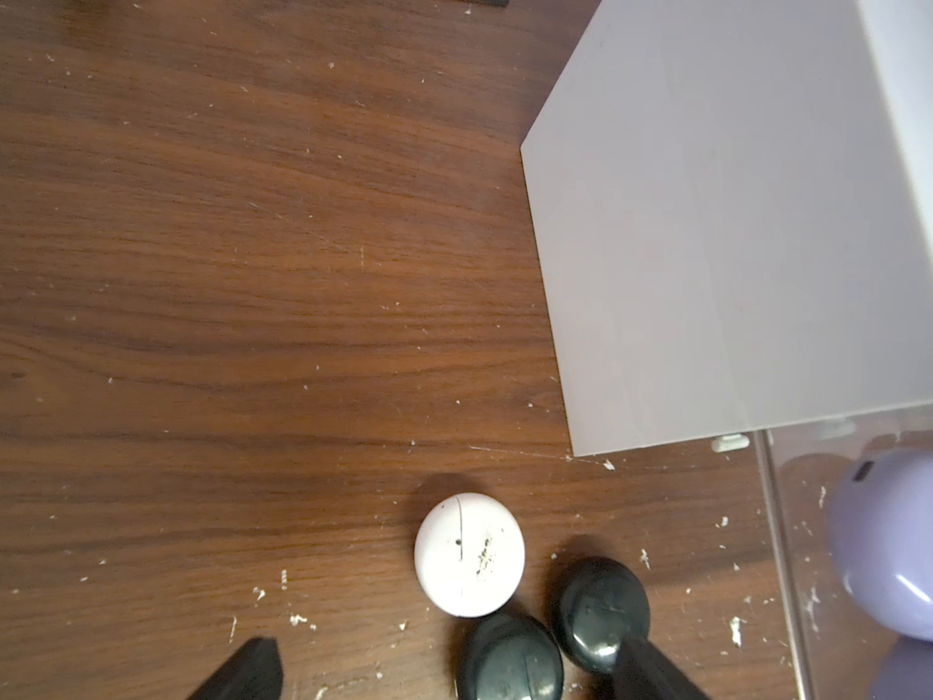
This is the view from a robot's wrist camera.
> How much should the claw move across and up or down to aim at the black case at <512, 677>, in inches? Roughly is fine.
1 inch to the right, then 3 inches down
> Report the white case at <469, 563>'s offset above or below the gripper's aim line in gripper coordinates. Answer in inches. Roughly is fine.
2 inches down
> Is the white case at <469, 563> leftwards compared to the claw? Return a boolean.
False
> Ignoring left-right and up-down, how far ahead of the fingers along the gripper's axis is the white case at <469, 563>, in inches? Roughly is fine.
3 inches
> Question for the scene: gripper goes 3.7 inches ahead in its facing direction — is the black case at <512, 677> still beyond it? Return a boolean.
False
